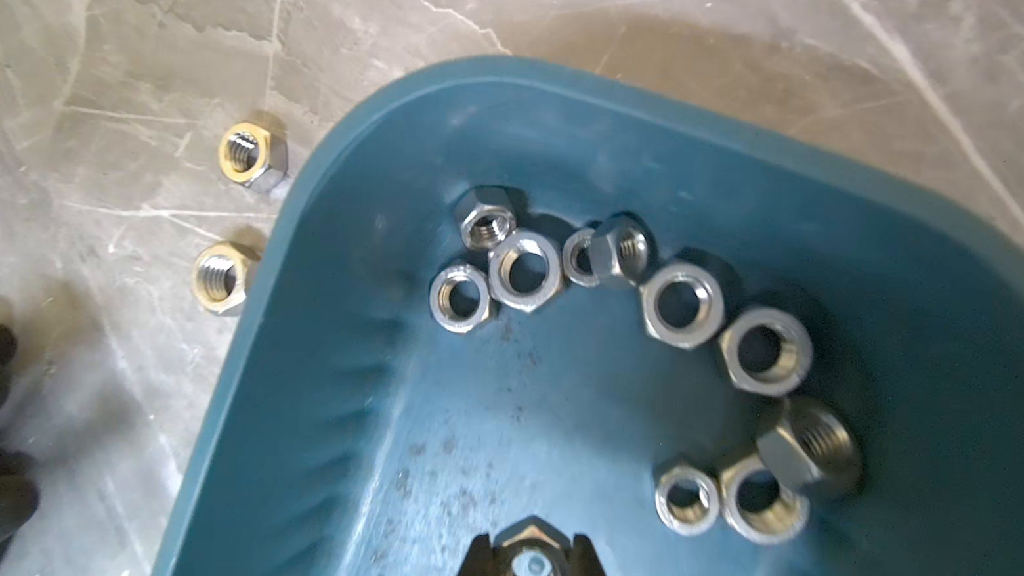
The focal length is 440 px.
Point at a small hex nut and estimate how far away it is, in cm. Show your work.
Location: (621, 249)
Edges: (588, 248), (651, 253)
Size in the image = sqrt((651 - 588)**2 + (253 - 248)**2) = 63 px
Physical size ~ 1.9 cm
Depth = focal length * physical size / size in the image = 440 * 1.9 / 63 = 13.3 cm
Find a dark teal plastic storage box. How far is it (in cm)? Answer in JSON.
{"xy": [388, 436], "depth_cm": 16.9}
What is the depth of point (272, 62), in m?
0.185
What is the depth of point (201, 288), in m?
0.185
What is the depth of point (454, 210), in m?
0.151
